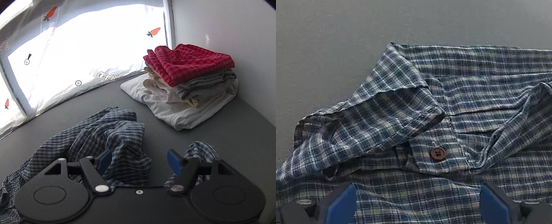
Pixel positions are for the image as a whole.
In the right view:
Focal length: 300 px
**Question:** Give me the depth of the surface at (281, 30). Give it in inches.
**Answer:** 12.4 in

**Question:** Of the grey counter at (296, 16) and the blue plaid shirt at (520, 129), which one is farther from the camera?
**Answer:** the grey counter

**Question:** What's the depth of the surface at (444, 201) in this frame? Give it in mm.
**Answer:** 233 mm

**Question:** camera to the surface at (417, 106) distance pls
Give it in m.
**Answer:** 0.247 m

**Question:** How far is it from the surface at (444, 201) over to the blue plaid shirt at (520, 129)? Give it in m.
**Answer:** 0.090 m

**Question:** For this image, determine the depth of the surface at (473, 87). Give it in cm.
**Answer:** 29.4 cm

